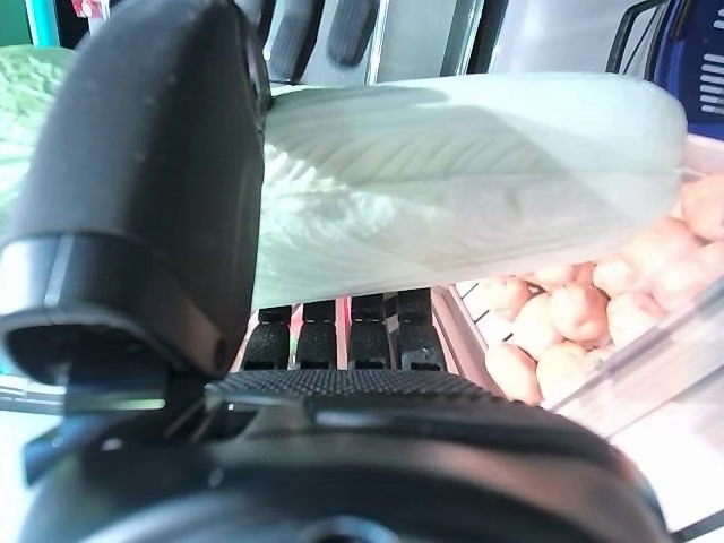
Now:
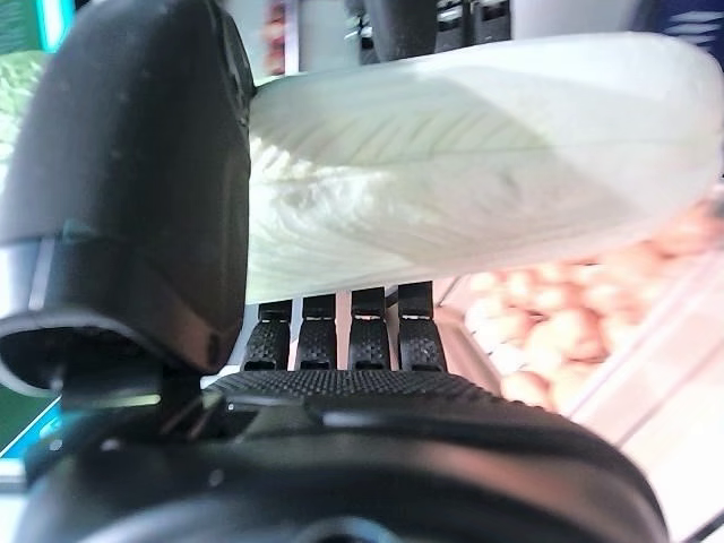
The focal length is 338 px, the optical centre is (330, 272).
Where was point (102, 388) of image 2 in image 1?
on the gripper
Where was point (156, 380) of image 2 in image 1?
on the gripper
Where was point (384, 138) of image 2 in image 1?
moved
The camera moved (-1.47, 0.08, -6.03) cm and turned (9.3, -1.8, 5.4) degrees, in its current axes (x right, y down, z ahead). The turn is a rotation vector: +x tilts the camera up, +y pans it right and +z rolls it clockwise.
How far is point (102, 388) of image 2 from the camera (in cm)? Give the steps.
Same point in image 1: it moves with the camera, so can't triangulate
Depth: about 5.2 cm
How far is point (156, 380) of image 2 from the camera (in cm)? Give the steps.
Same point in image 1: it moves with the camera, so can't triangulate
Depth: about 5.2 cm
